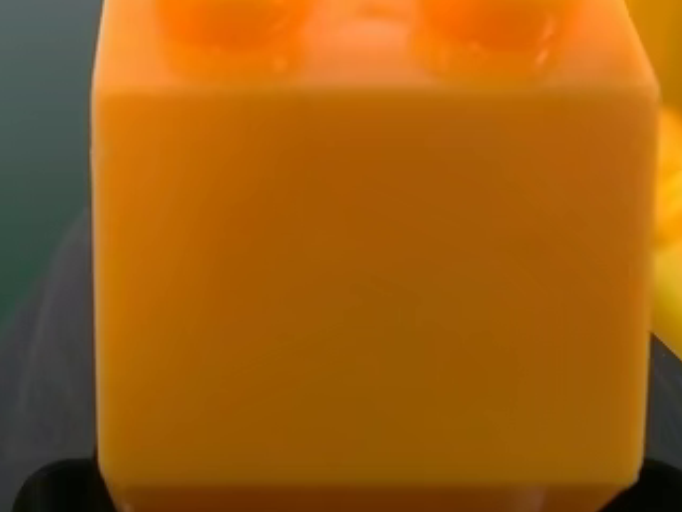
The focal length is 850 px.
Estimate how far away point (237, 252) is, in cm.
5.5
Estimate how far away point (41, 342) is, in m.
0.067
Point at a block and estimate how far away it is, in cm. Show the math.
Pixel: (374, 131)
Endpoints: (94, 214), (653, 214)
Apparent size = 653 - 94 = 559 px
Real size ≈ 3.7 cm
Depth = focal length * real size / apparent size = 850 * 3.7 / 559 = 5.6 cm
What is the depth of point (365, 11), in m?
0.060
